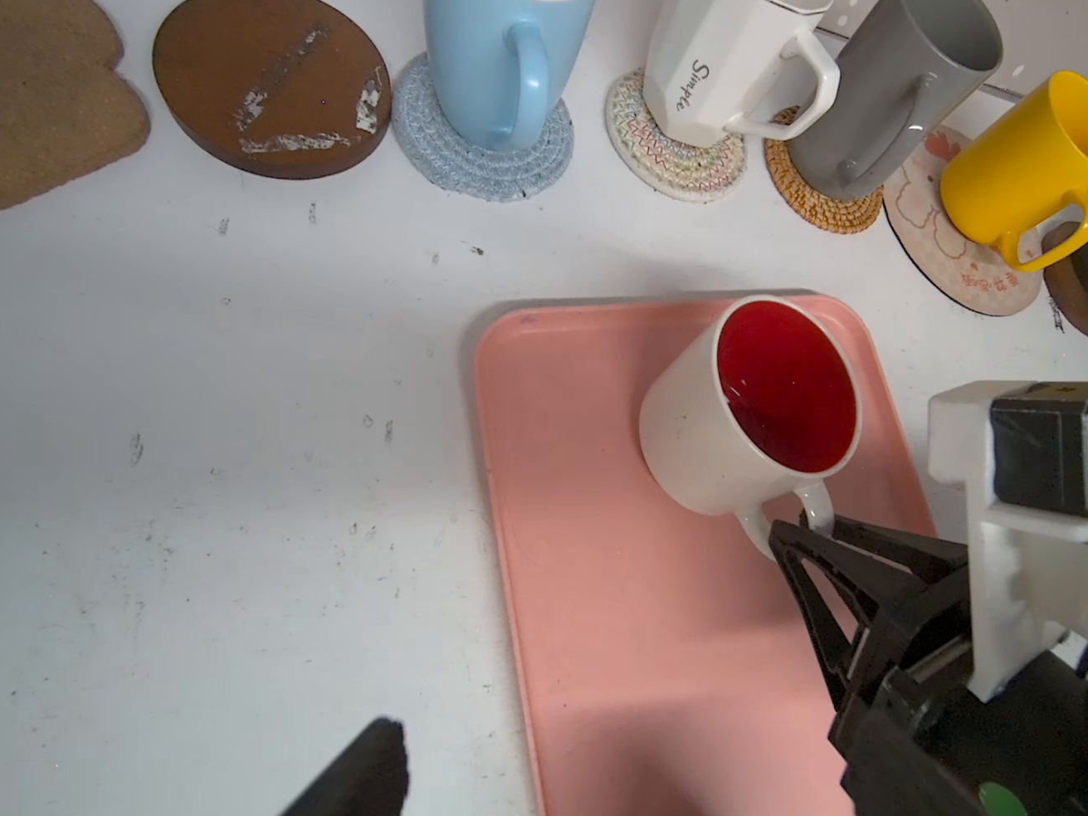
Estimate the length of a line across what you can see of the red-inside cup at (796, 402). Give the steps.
Physical span ≈ 8.3 cm
Opposite edges: (740, 307), (835, 466)
Span in the image = √((835 − 740)² + (466 − 307)²) = 185 px
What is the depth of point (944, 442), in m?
0.181
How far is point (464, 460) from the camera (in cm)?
28.1
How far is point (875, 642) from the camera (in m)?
0.206
